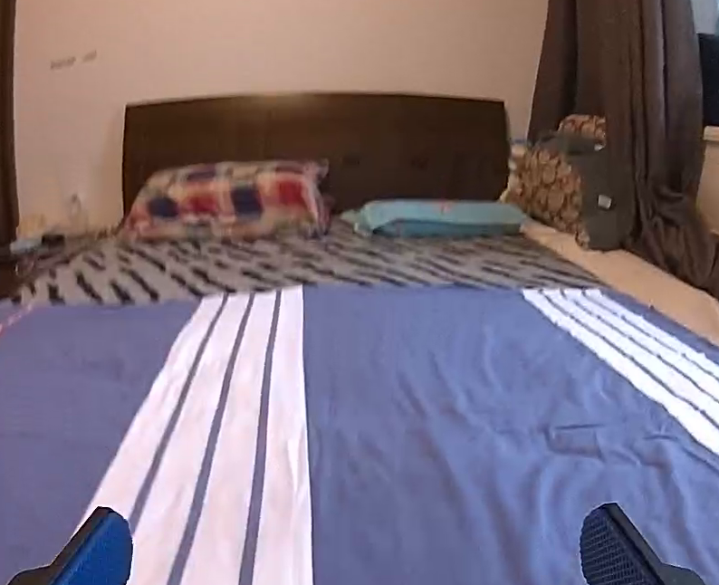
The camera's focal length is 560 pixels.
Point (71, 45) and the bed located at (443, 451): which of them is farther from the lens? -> point (71, 45)
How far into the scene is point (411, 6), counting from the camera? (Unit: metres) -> about 2.025 metres
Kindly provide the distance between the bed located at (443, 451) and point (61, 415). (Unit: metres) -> about 0.446 metres
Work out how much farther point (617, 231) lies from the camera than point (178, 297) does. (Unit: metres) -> about 0.484 metres
